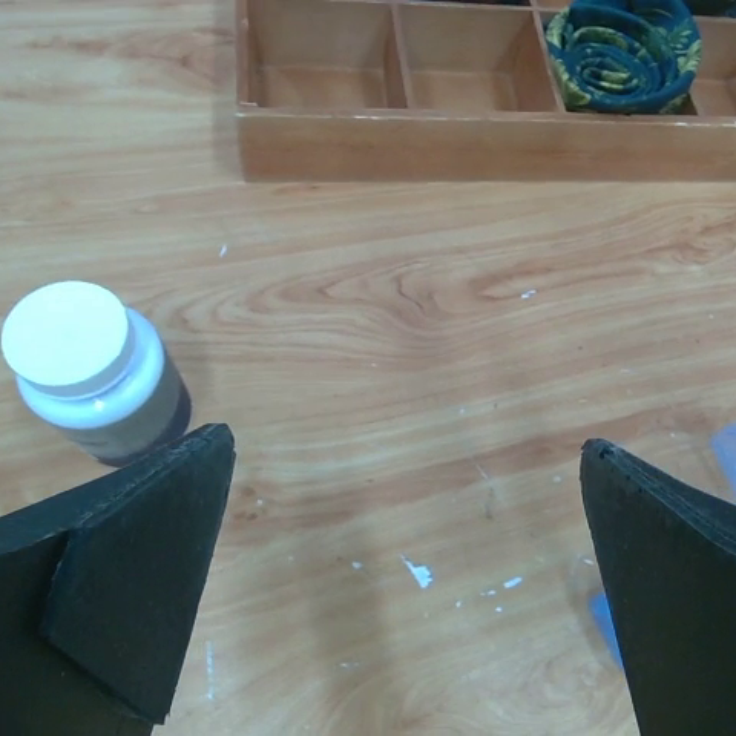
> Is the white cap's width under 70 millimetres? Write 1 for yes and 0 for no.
1
